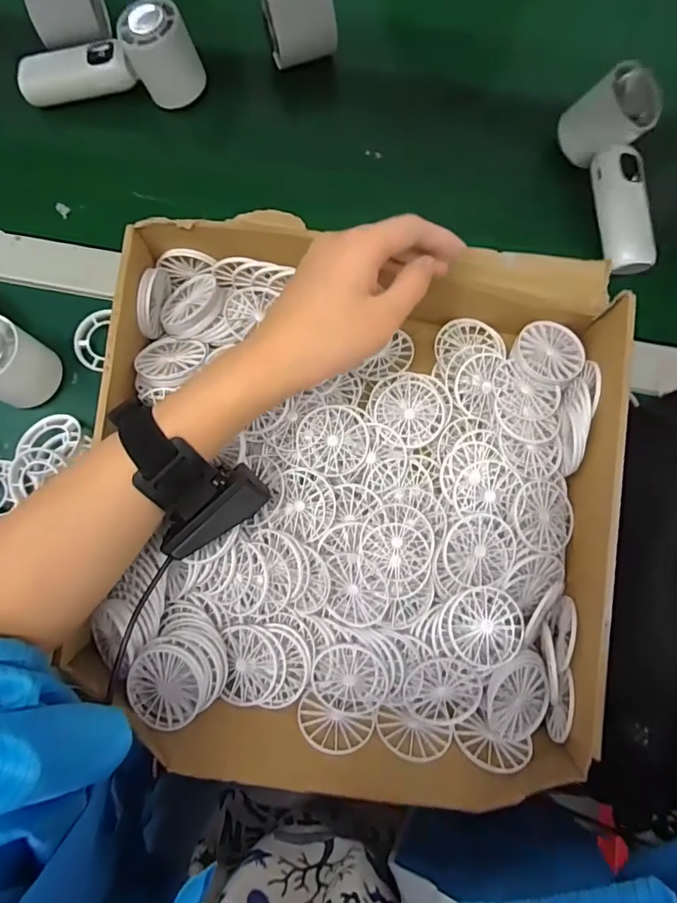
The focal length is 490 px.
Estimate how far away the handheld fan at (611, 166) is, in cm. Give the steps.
Edges: (623, 61), (614, 275)
Physical size ≈ 17.3 cm
Size in pixels = √((623 - 614)² + (275 - 61)²) = 214 px
Depth = focal length × physical size / size in pixels = 490 × 17.3 / 214 = 39.6 cm
